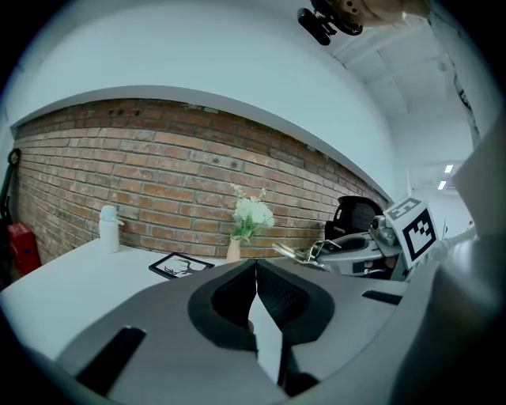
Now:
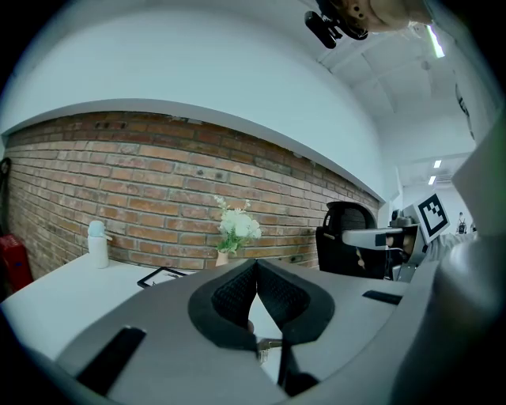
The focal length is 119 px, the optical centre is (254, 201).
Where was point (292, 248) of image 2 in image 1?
[301, 240]
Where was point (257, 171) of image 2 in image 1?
[271, 162]
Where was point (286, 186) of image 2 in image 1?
[299, 178]
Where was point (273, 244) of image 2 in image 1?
[283, 234]
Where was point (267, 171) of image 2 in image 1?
[281, 162]
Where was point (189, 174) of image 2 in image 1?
[204, 161]
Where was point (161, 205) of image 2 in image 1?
[176, 191]
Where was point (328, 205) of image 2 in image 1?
[340, 199]
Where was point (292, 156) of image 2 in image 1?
[305, 149]
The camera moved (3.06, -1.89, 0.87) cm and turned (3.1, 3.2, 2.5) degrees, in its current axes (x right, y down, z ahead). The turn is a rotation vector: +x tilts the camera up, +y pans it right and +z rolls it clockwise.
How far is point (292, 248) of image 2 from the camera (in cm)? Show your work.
Same point in image 1: (301, 240)
Lens distortion: small
Without the rotation = (301, 240) rotated by (-3.1, -3.2, -2.5) degrees = (296, 244)
Shift in x = 296 - 292 = 4 px, too small to triangulate
Depth: about 67.7 cm
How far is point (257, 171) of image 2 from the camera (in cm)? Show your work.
Same point in image 1: (271, 162)
Lens distortion: small
Without the rotation = (271, 162) rotated by (-3.1, -3.2, -2.5) degrees = (263, 169)
Shift in x = 263 - 257 = 6 px, too small to triangulate
Depth: about 59.4 cm
